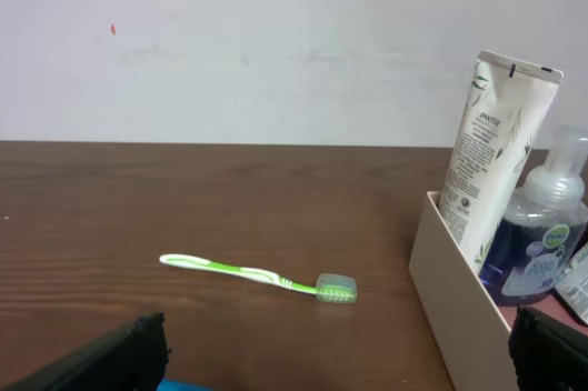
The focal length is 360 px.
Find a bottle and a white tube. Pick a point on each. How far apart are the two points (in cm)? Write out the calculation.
Bottle: at (547, 216), depth ~ 28.2 cm
White tube: at (515, 84), depth ~ 23.6 cm
Gap in the image plane ~ 10.1 cm
Depth gap = 28.2 - 23.6 = 4.6 cm
Total distance = sqrt(gap in the image plane**2 + depth gap**2) = sqrt(10.1**2 + 4.6**2) = 11.1 cm
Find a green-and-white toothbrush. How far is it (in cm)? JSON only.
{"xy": [335, 290], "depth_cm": 31.9}
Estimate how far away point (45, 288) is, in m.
0.312
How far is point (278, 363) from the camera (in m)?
0.268
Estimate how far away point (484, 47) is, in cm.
56.6
